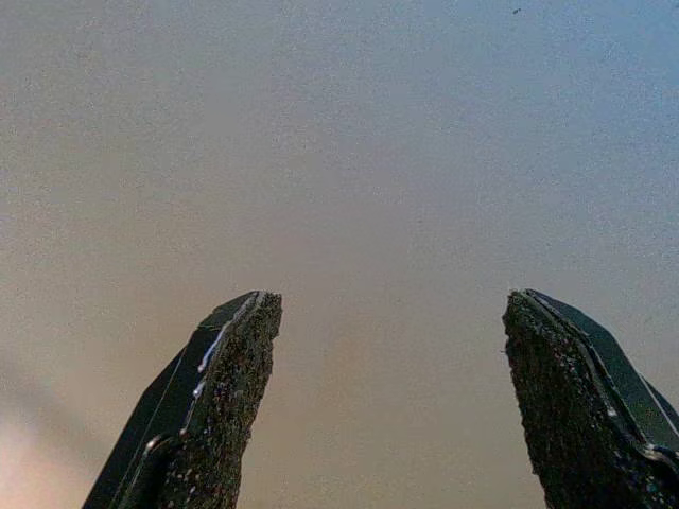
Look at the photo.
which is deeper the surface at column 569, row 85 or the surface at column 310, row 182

The surface at column 310, row 182.

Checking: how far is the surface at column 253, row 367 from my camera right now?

About 9.7 cm.

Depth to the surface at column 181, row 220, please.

About 29.5 cm.

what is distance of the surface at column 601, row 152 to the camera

About 21.8 cm.

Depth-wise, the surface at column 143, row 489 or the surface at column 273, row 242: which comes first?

The surface at column 143, row 489.

